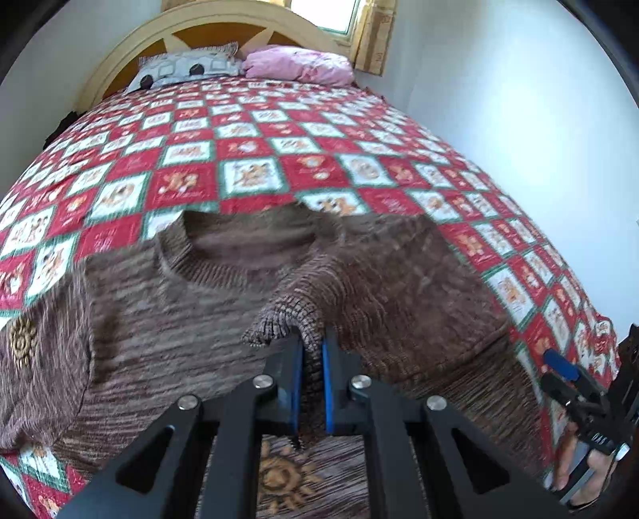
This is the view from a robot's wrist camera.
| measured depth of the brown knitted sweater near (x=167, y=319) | 15 centimeters |
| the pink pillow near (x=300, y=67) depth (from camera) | 82 centimeters |
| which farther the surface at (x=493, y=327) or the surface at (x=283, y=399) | the surface at (x=493, y=327) |
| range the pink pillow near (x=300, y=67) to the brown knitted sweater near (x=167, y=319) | 117 centimeters |
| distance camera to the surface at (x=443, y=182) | 41 centimeters |
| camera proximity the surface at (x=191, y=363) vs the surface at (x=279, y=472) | the surface at (x=279, y=472) |
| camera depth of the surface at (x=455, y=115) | 128 centimeters |
